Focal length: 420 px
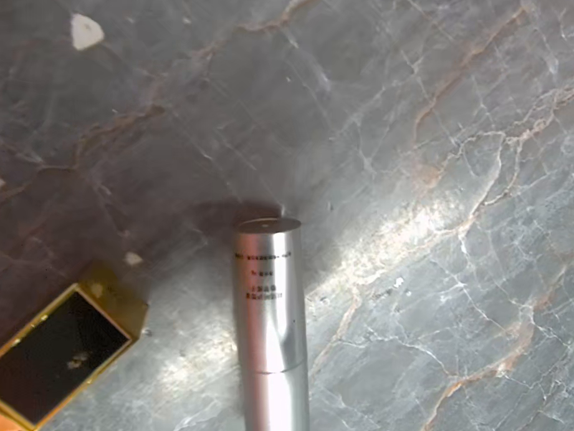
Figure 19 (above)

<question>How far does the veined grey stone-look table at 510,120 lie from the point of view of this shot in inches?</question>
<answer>Maybe 6.2 in.</answer>
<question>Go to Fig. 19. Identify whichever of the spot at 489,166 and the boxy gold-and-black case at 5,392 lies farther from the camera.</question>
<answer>Probably the spot at 489,166.</answer>
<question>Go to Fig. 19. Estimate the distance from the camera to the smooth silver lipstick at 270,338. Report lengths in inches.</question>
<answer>Approximately 5.4 in.</answer>
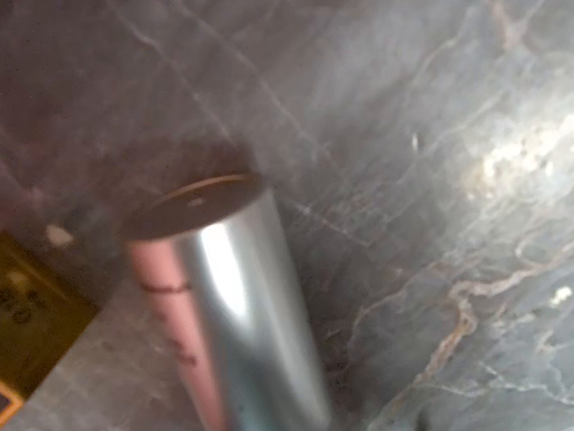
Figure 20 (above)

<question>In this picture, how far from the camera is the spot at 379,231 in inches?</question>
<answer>3.0 in, roughly.</answer>
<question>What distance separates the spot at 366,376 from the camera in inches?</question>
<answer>3.5 in, roughly.</answer>
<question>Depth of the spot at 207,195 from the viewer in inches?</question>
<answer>It's roughly 2.8 in from the lens.</answer>
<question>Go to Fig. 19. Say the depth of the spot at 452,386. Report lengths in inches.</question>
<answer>Close to 6.9 in.</answer>
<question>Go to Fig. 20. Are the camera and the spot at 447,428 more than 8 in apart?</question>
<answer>No</answer>
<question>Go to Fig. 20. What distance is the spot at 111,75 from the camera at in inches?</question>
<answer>It's about 2.8 in away.</answer>
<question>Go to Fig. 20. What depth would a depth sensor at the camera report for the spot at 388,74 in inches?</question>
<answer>Roughly 2.6 in from the viewpoint.</answer>
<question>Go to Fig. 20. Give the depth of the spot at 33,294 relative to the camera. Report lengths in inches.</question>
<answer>Looks like 3.2 in.</answer>
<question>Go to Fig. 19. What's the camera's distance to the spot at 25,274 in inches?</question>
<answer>Roughly 5.4 in.</answer>
